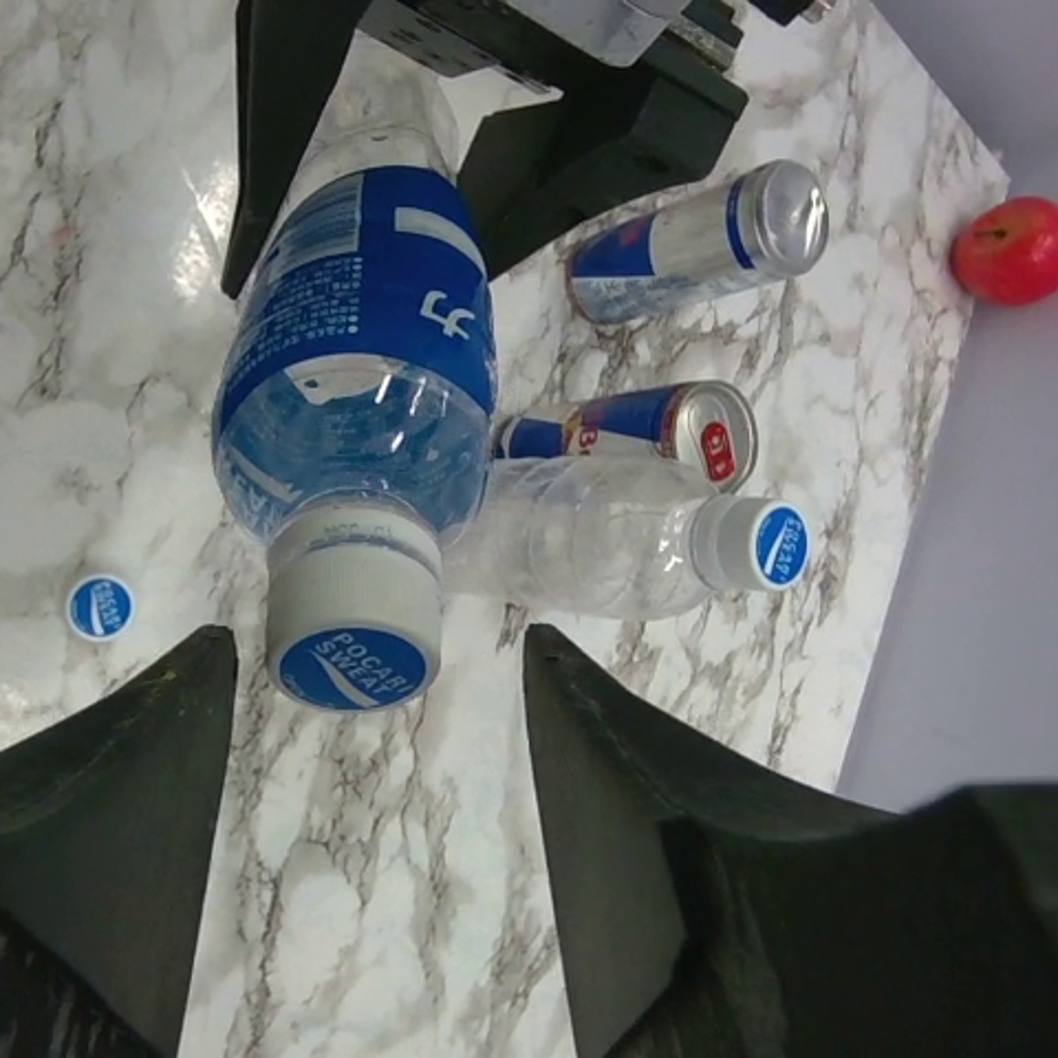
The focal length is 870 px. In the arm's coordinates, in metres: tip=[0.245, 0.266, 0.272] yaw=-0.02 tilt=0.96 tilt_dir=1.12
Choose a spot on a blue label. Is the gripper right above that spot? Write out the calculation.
Blue label: pixel (353, 671)
Where the gripper would land: (376, 647)
Gap right in the image ≈ -0.007 m
Gap up in the image ≈ -0.002 m
Image right, in the arm's axes = (cos(yaw), sin(yaw)) = (cos(-0.02), sin(-0.02)) = (1.000, -0.020)
Image up, in the arm's axes = (-sin(yaw), cos(yaw)) = (0.020, 1.000)
Move = gap right × image right + gap up × image up = -0.007 × (1.000, -0.020) + (-0.002) × (0.020, 1.000) = (-0.007, -0.002) m
New position = tip + move = (0.245, 0.266) + (-0.007, -0.002) = (0.238, 0.264) m
Length of the move = √((-0.007)² + (-0.002)²) = 0.007 m
Lined up (within 0.02 m)? 0.007 < 0.02, so yes
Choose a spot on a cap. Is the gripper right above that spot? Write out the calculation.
Cap: pixel (353, 567)
Where the gripper would land: (376, 647)
Gap right in the image ≈ -0.008 m
Gap up in the image ≈ 0.015 m
Image right, in the arm's axes = (cos(yaw), sin(yaw)) = (cos(-0.02), sin(-0.02)) = (1.000, -0.020)
Image up, in the arm's axes = (-sin(yaw), cos(yaw)) = (0.020, 1.000)
Move = gap right × image right + gap up × image up = -0.008 × (1.000, -0.020) + 0.015 × (0.020, 1.000) = (-0.008, 0.015) m
New position = tip + move = (0.245, 0.266) + (-0.008, 0.015) = (0.237, 0.281) m
Length of the move = √((-0.008)² + 0.015²) = 0.017 m
Lined up (within 0.02 m)? 0.017 < 0.02, so yes
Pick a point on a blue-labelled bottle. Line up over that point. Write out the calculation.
Blue-labelled bottle: pixel (353, 406)
Where the gripper would land: (376, 647)
Gap right in the image ≈ 0.000 m
Gap up in the image ≈ 0.042 m
Image right, in the arm's axes = (cos(yaw), sin(yaw)) = (cos(-0.02), sin(-0.02)) = (1.000, -0.020)
Image up, in the arm's axes = (-sin(yaw), cos(yaw)) = (0.020, 1.000)
Move = gap right × image right + gap up × image up = 0.000 × (1.000, -0.020) + 0.042 × (0.020, 1.000) = (0.001, 0.042) m
New position = tip + move = (0.245, 0.266) + (0.001, 0.042) = (0.246, 0.308) m
Length of the move = √(0.001² + 0.042²) = 0.042 m
Already lined up (within 0.02 m)? 0.042 ≥ 0.02, so no
